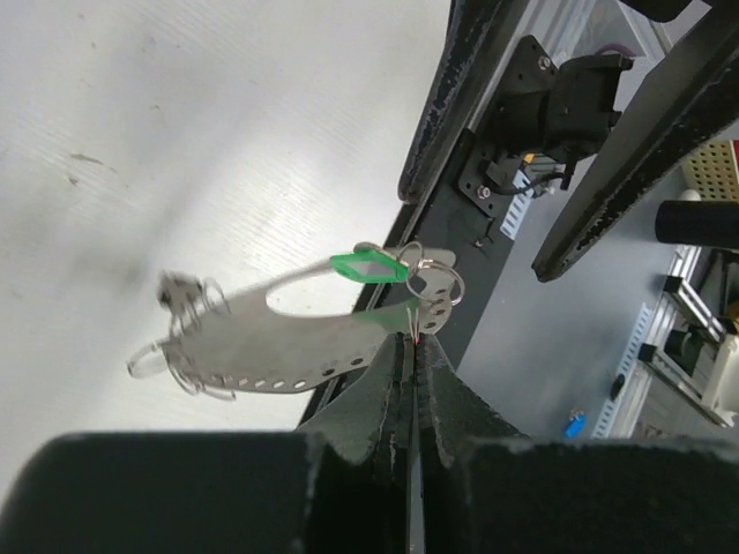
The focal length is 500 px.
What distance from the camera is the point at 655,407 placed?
0.837m

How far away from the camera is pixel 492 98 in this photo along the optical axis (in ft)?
1.702

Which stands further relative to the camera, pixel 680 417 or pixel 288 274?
pixel 680 417

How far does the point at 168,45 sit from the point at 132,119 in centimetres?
5.7

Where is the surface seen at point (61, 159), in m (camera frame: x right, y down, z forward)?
(-0.191, -0.073, 0.333)

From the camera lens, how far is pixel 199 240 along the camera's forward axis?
1.260 feet

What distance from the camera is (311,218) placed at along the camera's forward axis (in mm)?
430

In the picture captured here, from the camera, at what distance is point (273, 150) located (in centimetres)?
40.3

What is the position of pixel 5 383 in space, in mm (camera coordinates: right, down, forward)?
(-225, 67, 334)

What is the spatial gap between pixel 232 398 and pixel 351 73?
0.942 ft

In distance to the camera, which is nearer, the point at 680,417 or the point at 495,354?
the point at 495,354

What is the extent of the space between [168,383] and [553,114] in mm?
394

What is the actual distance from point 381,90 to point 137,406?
0.322 meters

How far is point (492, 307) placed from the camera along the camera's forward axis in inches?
22.31

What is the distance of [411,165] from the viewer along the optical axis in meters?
0.119

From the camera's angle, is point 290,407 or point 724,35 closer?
point 724,35

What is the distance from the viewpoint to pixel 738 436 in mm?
1002

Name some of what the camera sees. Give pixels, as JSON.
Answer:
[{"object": "green-tagged key", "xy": [367, 268]}]
